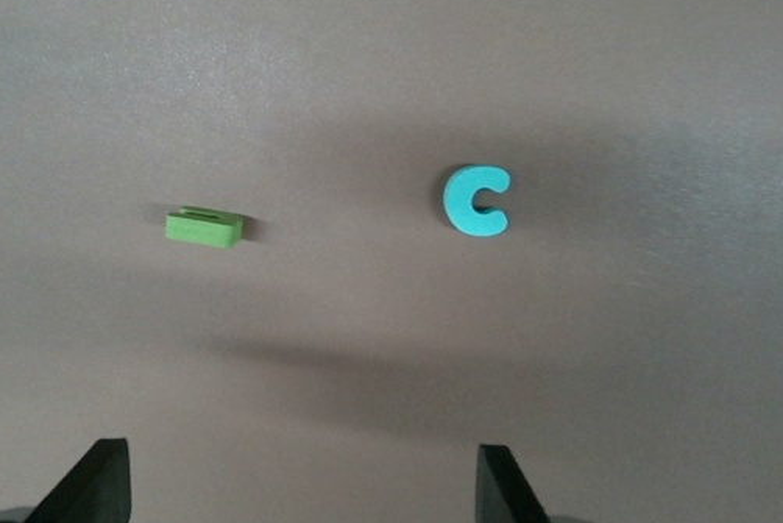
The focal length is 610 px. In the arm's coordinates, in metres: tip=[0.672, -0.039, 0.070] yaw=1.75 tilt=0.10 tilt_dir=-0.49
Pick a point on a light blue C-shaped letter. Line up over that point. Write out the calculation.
Light blue C-shaped letter: at (478, 222)
Going straight down, the gripper lands at: (326, 375)
Gap right in the image ≈ 0.056 m
Gap up in the image ≈ 0.060 m
Image right, in the arm's axes = (cos(yaw), sin(yaw)) = (cos(1.75), sin(1.75)) = (-0.178, 0.984)
Image up, in the arm's axes = (-sin(yaw), cos(yaw)) = (-0.984, -0.178)
Move = gap right * image right + gap up * image up = 0.056 * (-0.178, 0.984) + 0.060 * (-0.984, -0.178) = (-0.069, 0.044) m
Target = tip + move = (0.672, -0.039) + (-0.069, 0.044) = (0.603, 0.005) m
Distance to move = sqrt((-0.069)^2 + 0.044^2) = 0.082 m
Lined up to begin with (within 0.02 m)? 0.082 >= 0.02, so no
